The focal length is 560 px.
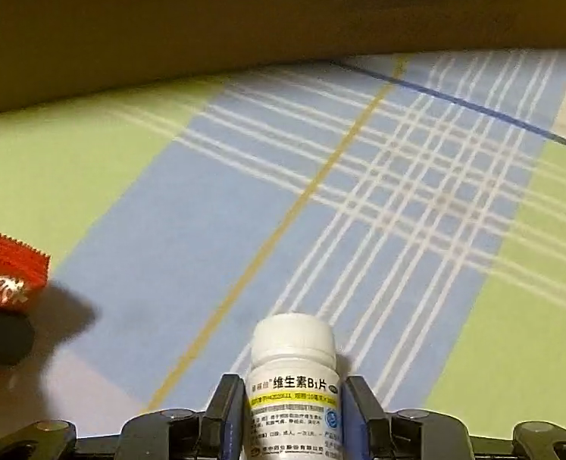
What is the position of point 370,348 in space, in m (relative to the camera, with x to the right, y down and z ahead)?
(0.028, 0.039, 0.181)

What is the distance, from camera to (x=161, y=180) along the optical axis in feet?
0.770

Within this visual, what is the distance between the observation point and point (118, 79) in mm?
268

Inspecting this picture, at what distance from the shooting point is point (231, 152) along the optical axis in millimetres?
239

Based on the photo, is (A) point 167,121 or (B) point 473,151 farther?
(A) point 167,121

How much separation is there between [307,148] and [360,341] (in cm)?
8.8

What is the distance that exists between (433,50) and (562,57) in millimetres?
65

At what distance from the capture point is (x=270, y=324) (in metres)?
0.145

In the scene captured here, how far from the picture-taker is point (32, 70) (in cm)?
25.7

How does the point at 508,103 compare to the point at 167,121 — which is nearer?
the point at 508,103

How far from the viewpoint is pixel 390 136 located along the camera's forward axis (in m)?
0.231

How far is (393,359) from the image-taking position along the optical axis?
177mm

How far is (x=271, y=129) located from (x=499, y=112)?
10.0 cm

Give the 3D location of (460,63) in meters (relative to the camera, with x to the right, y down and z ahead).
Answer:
(0.083, -0.079, 0.249)

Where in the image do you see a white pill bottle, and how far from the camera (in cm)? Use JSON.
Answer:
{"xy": [293, 344], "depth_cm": 13.8}

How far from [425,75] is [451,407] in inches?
5.97

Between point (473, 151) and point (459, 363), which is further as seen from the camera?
point (473, 151)

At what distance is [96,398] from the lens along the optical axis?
0.183 meters
